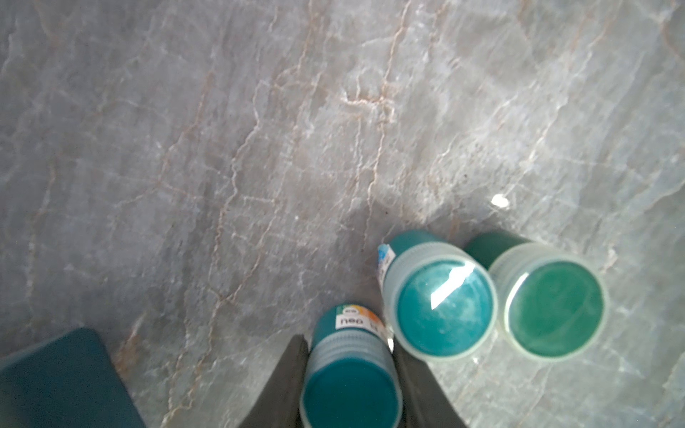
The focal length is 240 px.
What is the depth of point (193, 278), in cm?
10.5
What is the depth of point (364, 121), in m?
0.097
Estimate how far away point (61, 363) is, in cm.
9.5
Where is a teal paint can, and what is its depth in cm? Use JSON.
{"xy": [436, 286], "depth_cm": 7.3}
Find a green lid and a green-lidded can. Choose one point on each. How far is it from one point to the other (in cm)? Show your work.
Green lid: at (331, 398), depth: about 7.2 cm
Green-lidded can: at (550, 289), depth: about 7.4 cm
Difference in the image plane: about 7.4 cm
Depth difference = 7.4 - 7.2 = 0.2 cm
Distance = sqrt(difference in the image plane^2 + depth difference^2) = sqrt(7.4^2 + 0.2^2) = 7.4 cm
